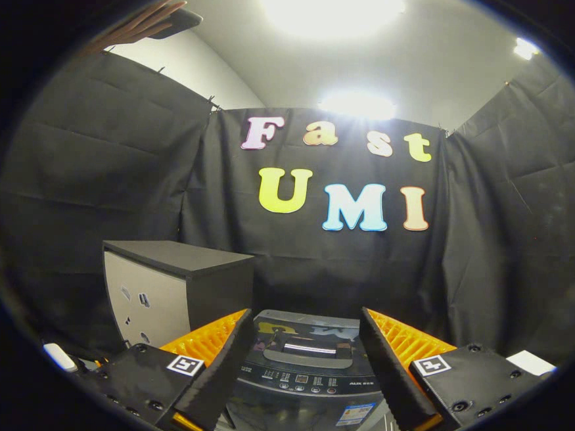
Prompt: Now find how far the surface at x=460, y=343 is from the surface at x=430, y=294. Roughly is fine.
Response: 0.43 metres

Prompt: which is deeper the surface at x=460, y=343 or the surface at x=357, y=205
Response: the surface at x=357, y=205

Prompt: Guess how far the surface at x=253, y=253 is from the lens. Roughly is fine.
Response: 1.18 metres

Prompt: Say how much deeper the surface at x=426, y=108 sits than the surface at x=251, y=197. Roughly is fine.
Response: 0.90 metres

Prompt: Along the viewing direction, how far away is the surface at x=457, y=246? Roughly is fine.
Response: 0.82 metres

Prompt: what is distance of the surface at x=430, y=294 to the camera
Roughly is fine.
Response: 0.94 metres

